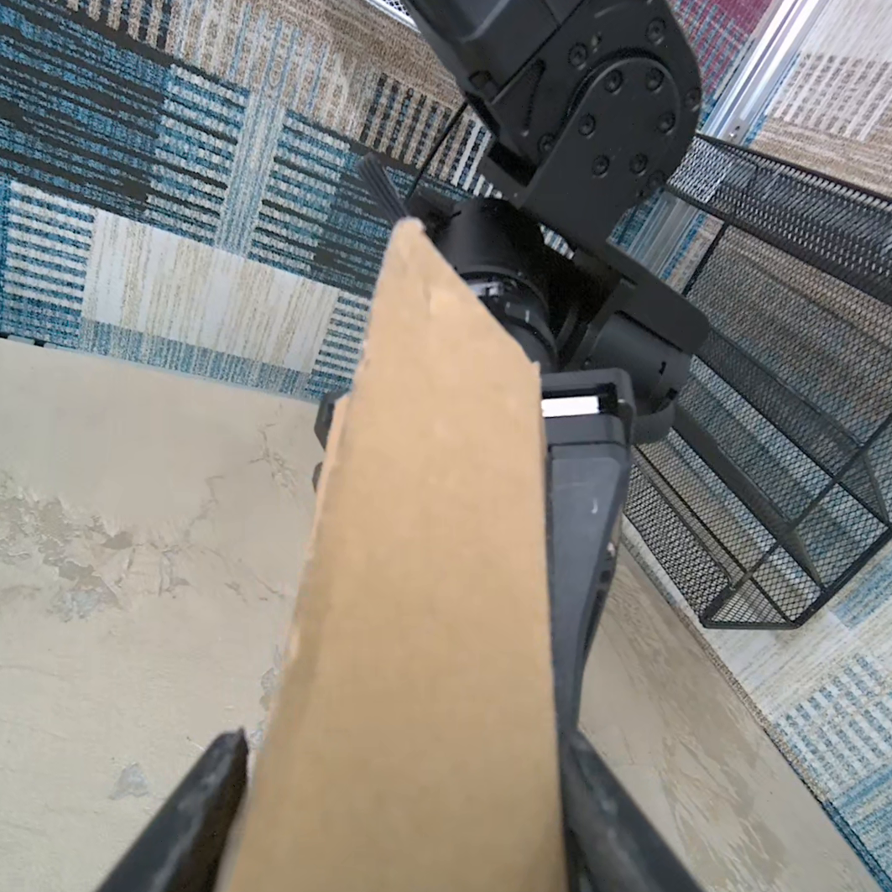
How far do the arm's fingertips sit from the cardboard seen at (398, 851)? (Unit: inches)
1.1
